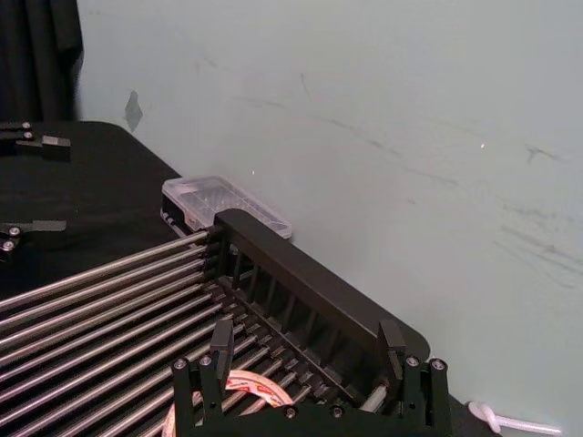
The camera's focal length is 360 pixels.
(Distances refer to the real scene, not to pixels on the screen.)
Please determine how far apart point (562,183) and point (496,49) are.
10 cm.
Please determine how far apart point (434,241) and point (277,154) are.
21 cm.
Please determine how far apart point (16,137) and point (64,48) are.
70 cm.
distance from camera to point (16,137)?
27 cm.
depth check: point (552,402) vs point (64,48), which is farther
Point (64,48).
Which sits further from the lens, point (277,154) or point (496,49)?
Point (277,154).
From this vantage point, how far off is point (434,241)?
31 cm.
